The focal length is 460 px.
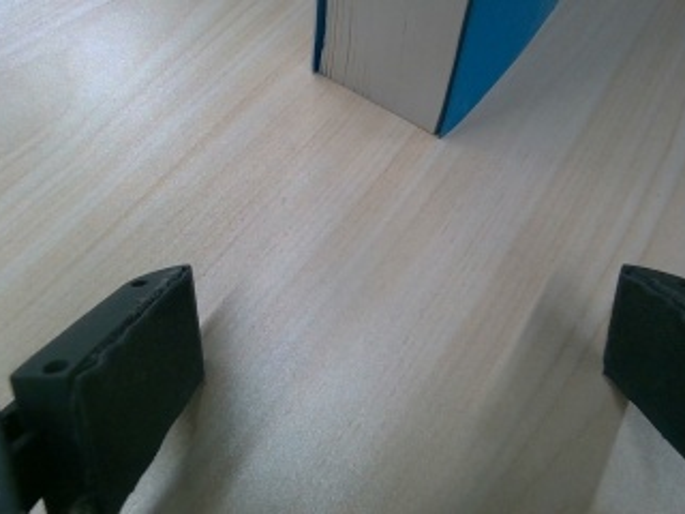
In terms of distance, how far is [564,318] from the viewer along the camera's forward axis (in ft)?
0.34

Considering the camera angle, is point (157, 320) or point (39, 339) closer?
point (157, 320)

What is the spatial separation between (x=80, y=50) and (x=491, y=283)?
14.5cm

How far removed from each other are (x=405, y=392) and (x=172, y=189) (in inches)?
3.11

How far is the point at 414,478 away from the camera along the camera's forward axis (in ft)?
0.30

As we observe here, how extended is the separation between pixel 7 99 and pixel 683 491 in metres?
0.20

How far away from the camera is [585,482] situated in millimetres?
89

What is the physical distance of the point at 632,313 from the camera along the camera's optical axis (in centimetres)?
7.7

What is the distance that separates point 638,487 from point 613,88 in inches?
4.42

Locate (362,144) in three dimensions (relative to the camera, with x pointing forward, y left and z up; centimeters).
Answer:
(13.0, -0.6, 3.2)

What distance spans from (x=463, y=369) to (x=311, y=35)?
0.12 meters

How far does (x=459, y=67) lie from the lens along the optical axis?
0.12m

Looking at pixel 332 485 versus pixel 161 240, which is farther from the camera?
pixel 161 240

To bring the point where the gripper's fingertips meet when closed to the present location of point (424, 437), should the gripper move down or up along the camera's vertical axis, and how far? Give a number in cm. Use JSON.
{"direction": "down", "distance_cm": 3.0}

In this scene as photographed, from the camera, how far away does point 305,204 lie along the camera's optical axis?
0.12 m

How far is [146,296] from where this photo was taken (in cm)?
7.4

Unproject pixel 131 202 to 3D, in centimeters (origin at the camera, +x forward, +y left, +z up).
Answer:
(12.2, 5.5, 1.4)

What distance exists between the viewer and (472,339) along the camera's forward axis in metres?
0.10

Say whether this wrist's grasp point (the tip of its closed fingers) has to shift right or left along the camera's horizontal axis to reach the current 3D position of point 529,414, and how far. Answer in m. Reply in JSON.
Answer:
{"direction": "right", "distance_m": 0.025}

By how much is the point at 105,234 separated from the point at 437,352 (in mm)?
86

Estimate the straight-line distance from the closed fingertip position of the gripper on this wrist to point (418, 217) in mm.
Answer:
19

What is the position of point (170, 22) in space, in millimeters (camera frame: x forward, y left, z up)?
(155, 57, 78)

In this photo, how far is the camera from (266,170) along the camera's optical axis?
12.6cm

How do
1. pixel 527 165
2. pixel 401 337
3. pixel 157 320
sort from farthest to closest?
pixel 527 165 > pixel 401 337 > pixel 157 320

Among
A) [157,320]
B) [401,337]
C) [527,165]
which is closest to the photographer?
[157,320]

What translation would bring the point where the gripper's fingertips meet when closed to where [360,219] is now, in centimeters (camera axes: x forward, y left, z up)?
(0.6, 0.9, 1.6)

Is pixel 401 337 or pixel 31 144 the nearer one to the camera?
pixel 401 337
